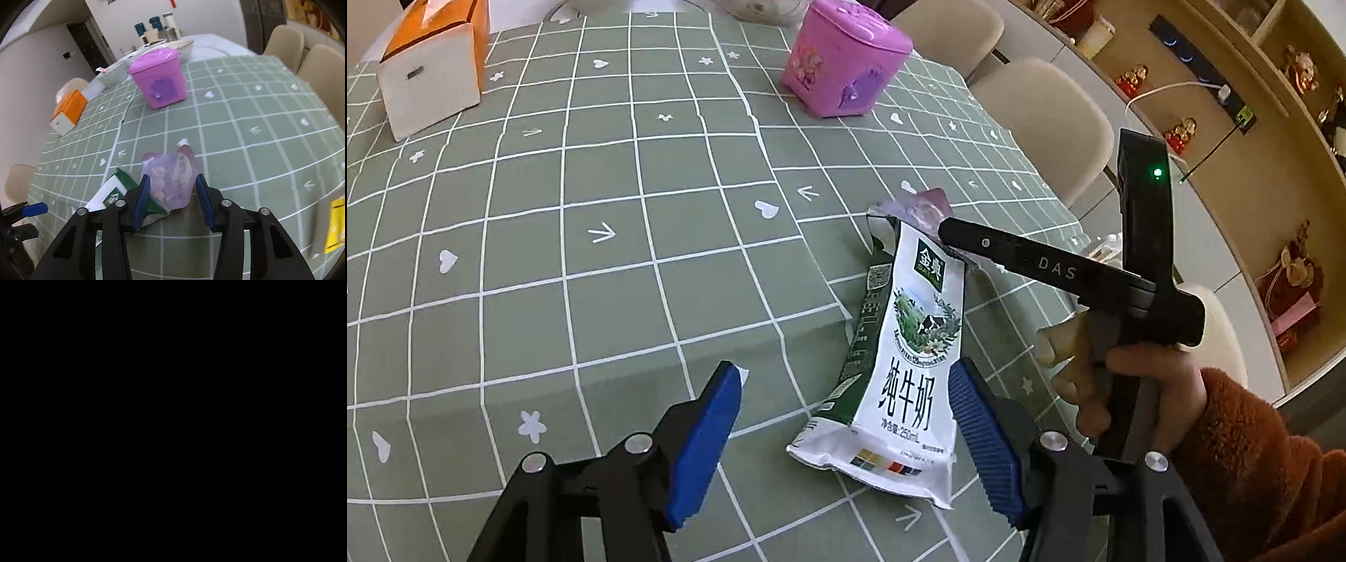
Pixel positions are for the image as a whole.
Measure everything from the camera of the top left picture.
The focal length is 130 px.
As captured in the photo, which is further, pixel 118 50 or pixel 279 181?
pixel 118 50

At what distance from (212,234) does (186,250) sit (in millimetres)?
30

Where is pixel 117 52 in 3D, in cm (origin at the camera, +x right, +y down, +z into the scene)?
(-75.6, -125.8, 138.4)

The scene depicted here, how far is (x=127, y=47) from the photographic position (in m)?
1.34

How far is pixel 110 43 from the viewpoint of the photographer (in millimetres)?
1251

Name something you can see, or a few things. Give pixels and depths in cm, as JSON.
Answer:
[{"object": "purple wrapper", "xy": [172, 172], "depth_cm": 13.2}]

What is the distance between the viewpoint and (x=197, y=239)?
10.2 centimetres

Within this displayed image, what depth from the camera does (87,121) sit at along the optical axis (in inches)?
12.52

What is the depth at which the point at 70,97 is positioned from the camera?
33.7cm

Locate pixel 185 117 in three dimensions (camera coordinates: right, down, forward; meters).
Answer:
(0.020, -0.043, 0.201)

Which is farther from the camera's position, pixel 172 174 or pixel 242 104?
pixel 242 104

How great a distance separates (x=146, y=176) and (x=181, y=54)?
1.125ft

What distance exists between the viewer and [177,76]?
0.19m

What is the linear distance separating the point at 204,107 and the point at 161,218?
17.0cm

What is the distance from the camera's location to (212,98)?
209 millimetres

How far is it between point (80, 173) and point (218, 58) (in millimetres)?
442

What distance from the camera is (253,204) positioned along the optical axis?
0.10 m

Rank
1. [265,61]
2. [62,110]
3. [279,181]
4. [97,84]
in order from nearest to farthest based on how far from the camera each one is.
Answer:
1. [279,181]
2. [265,61]
3. [62,110]
4. [97,84]
